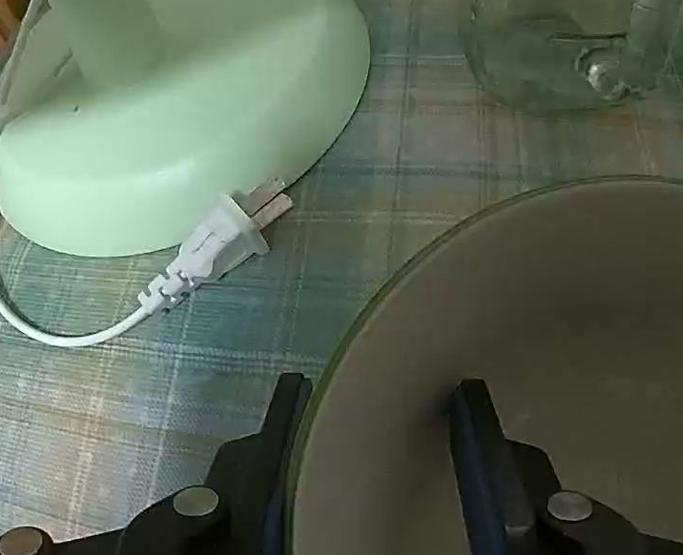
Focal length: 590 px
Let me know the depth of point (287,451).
approx. 3.8 inches

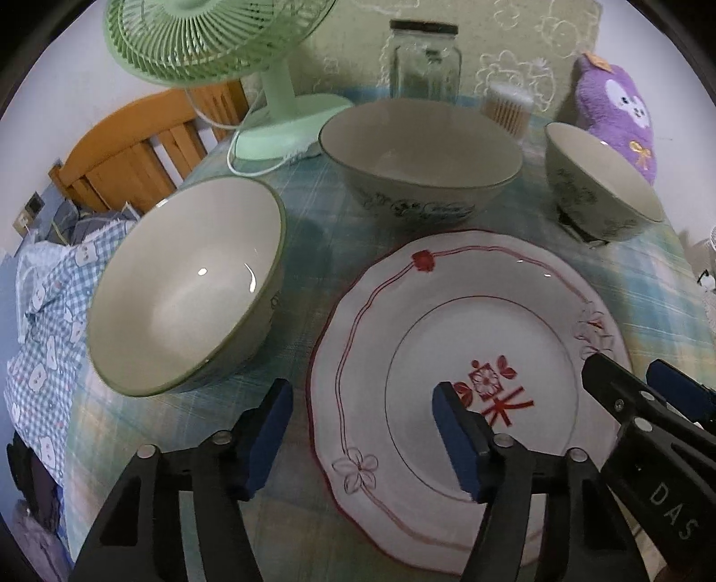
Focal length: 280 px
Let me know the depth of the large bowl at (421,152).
approx. 7.1 inches

